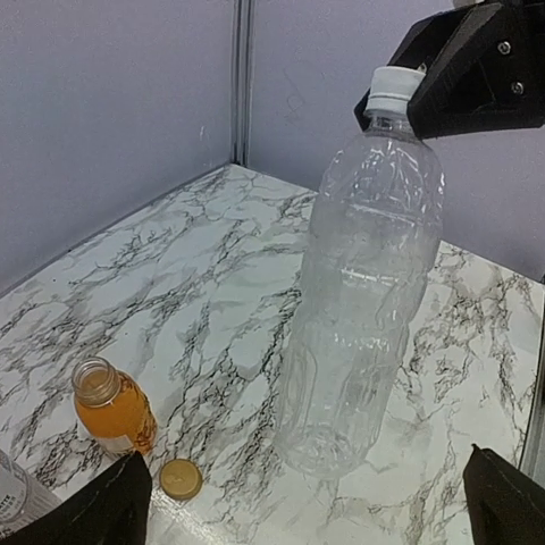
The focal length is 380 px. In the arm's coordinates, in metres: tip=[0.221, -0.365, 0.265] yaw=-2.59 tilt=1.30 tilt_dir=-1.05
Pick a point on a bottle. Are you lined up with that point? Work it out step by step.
Bottle: pixel (366, 284)
Where the gripper would land, going straight down: below the image
Error right in the image ≈ 0.026 m
Error up in the image ≈ 0.084 m
Image right, in the arm's axes = (cos(yaw), sin(yaw)) = (cos(-2.59), sin(-2.59)) = (-0.852, -0.524)
Image up, in the arm's axes = (-sin(yaw), cos(yaw)) = (0.524, -0.852)
Move = error right * image right + error up * image up = 0.026 * (-0.852, -0.524) + 0.084 * (0.524, -0.852) = (0.022, -0.085) m
Target = tip + move = (0.221, -0.365) + (0.022, -0.085) = (0.243, -0.450) m
Length of the move = sqrt(0.022^2 + (-0.085)^2) = 0.088 m
Lined up (within 0.02 m)? 0.088 >= 0.02, so no
